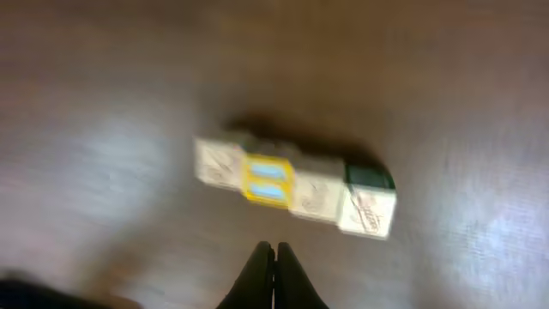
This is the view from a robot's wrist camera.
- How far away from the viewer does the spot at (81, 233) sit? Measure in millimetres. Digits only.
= 281
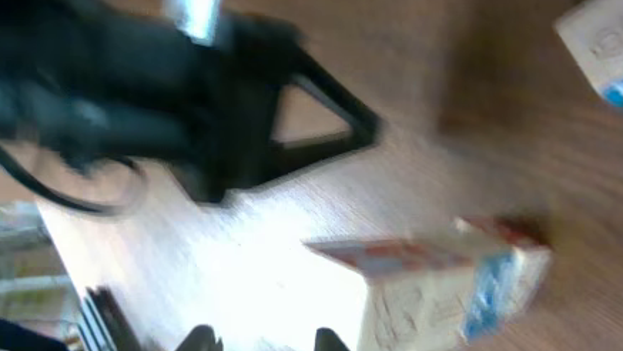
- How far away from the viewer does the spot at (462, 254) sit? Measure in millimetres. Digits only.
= 165
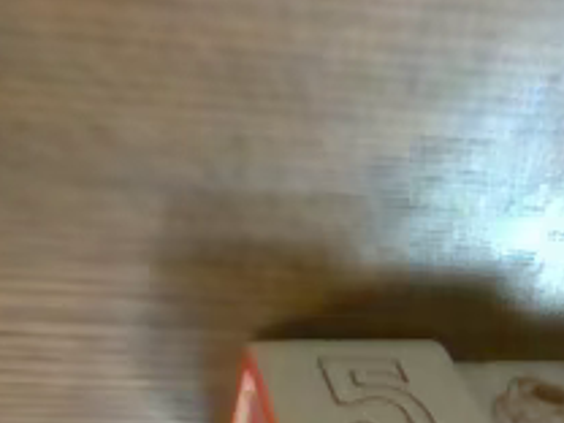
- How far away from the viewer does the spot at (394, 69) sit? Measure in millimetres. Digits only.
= 106
